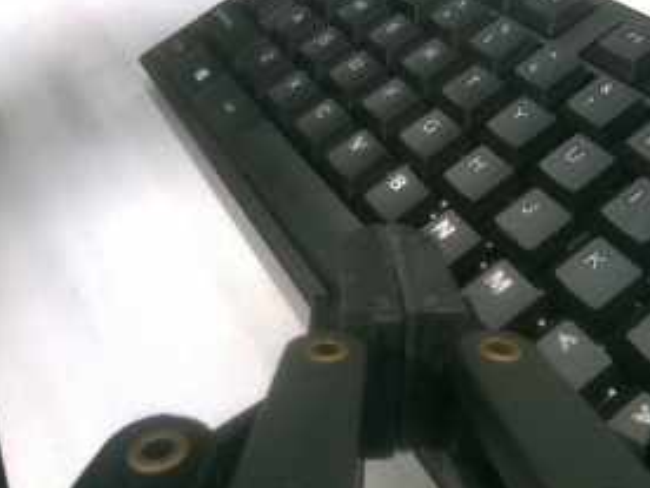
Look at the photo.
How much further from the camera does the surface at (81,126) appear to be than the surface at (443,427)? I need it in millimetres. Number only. 141
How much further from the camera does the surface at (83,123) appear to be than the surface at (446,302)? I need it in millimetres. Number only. 141
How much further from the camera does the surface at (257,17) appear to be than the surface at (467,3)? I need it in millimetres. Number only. 31
